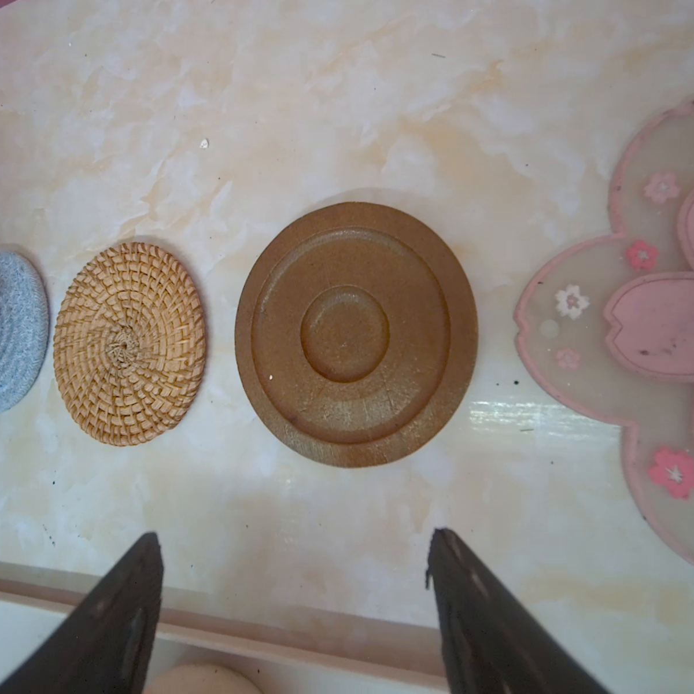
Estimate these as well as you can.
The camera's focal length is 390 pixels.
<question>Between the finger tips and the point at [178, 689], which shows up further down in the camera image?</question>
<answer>The point at [178, 689]</answer>
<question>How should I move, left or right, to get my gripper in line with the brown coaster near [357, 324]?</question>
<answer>Right</answer>
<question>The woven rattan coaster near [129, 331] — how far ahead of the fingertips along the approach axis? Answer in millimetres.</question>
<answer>136 mm</answer>
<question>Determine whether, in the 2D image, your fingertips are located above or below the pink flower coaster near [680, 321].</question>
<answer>Below</answer>
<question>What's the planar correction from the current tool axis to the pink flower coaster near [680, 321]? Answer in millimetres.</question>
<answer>Right 139 mm and up 30 mm</answer>
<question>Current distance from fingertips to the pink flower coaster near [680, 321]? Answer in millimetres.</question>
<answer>157 mm</answer>
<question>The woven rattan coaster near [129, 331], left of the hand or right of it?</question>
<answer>Left</answer>
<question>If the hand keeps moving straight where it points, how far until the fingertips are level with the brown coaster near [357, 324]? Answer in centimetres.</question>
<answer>9.5 cm</answer>
